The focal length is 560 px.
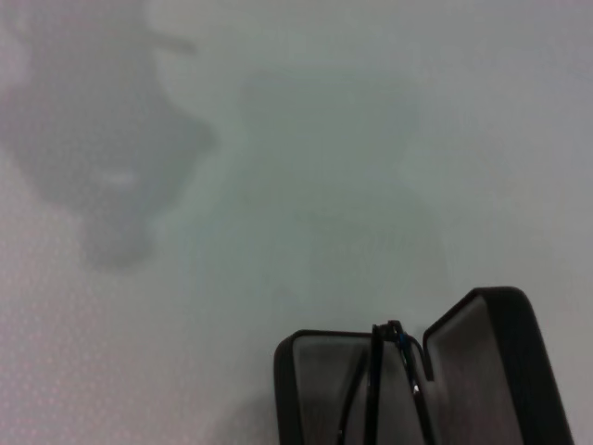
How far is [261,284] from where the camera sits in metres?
0.214

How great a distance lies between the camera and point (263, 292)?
21.3 centimetres
